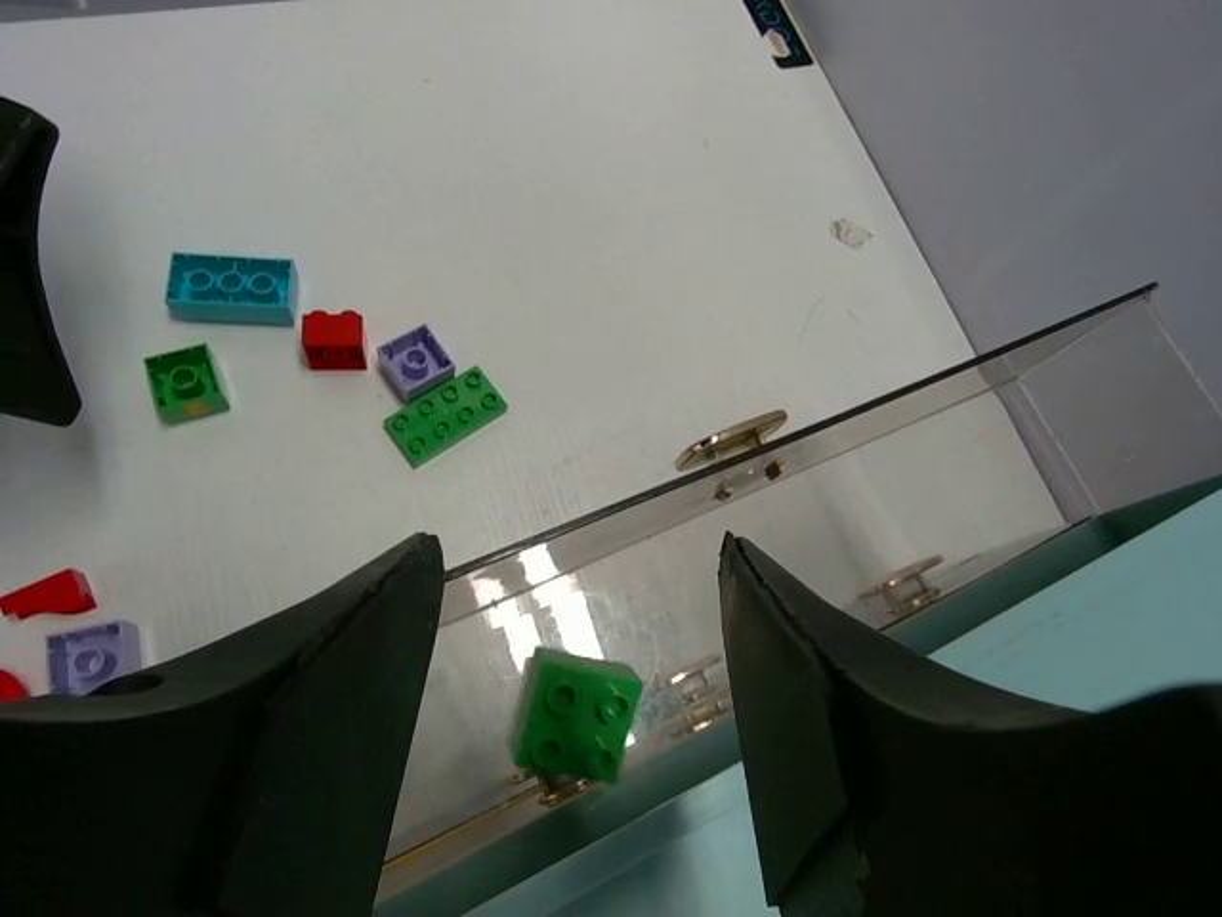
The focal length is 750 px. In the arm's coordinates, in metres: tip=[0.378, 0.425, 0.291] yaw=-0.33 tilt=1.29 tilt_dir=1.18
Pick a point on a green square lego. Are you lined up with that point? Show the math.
Green square lego: at (184, 381)
Going straight down, the gripper lands at: (484, 691)
Offset right in the image ≈ -0.173 m
Offset up in the image ≈ 0.153 m
Image right, in the arm's axes = (cos(yaw), sin(yaw)) = (cos(-0.33), sin(-0.33)) = (0.946, -0.324)
Image up, in the arm's axes = (-sin(yaw), cos(yaw)) = (0.324, 0.946)
Move = offset right × image right + offset up × image up = -0.173 × (0.946, -0.324) + 0.153 × (0.324, 0.946) = (-0.114, 0.201) m
Goal = tip + move = (0.378, 0.425) + (-0.114, 0.201) = (0.264, 0.626) m
Length of the move = √((-0.114)² + 0.201²) = 0.231 m
Lined up (within 0.02 m)? 0.231 ≥ 0.02, so no
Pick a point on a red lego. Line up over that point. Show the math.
Red lego: at (333, 339)
Going straight down, the gripper lands at: (484, 691)
Offset right in the image ≈ -0.097 m
Offset up in the image ≈ 0.178 m
Image right, in the arm's axes = (cos(yaw), sin(yaw)) = (cos(-0.33), sin(-0.33)) = (0.946, -0.324)
Image up, in the arm's axes = (-sin(yaw), cos(yaw)) = (0.324, 0.946)
Move = offset right × image right + offset up × image up = -0.097 × (0.946, -0.324) + 0.178 × (0.324, 0.946) = (-0.034, 0.200) m
Goal = tip + move = (0.378, 0.425) + (-0.034, 0.200) = (0.344, 0.625) m
Length of the move = √((-0.034)² + 0.200²) = 0.203 m
Lined up before the move (within 0.02 m)? 0.203 ≥ 0.02, so no
